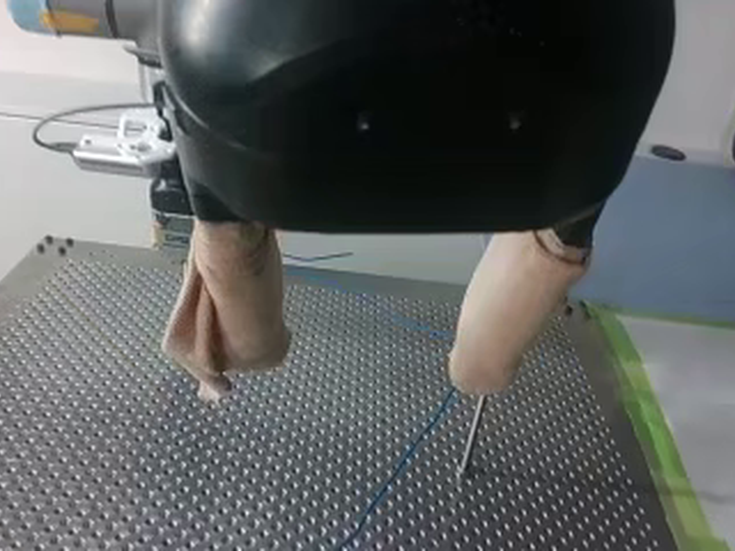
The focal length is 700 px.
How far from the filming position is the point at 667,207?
1.385m

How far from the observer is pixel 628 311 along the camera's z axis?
1063 millimetres

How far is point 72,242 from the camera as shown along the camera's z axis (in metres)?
1.024

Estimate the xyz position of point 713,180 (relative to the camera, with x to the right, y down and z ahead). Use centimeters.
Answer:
(73.3, -20.2, 153.1)

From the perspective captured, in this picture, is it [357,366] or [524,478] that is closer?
[524,478]

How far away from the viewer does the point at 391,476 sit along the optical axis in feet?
2.251

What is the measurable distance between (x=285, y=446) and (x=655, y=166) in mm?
1158

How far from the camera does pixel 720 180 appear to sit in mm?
1540

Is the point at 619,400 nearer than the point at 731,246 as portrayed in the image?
Yes

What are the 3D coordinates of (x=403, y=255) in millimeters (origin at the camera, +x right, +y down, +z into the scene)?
(71, -39, 1399)

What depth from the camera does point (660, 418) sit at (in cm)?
83.5

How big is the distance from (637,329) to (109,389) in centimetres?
71.9

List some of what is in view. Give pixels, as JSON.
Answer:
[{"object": "cable", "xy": [405, 453]}]

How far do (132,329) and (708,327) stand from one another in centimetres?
81.8

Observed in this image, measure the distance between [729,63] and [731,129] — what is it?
0.151m

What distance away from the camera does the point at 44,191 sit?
1472mm

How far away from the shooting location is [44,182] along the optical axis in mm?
1462

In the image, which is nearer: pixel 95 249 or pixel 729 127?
pixel 95 249
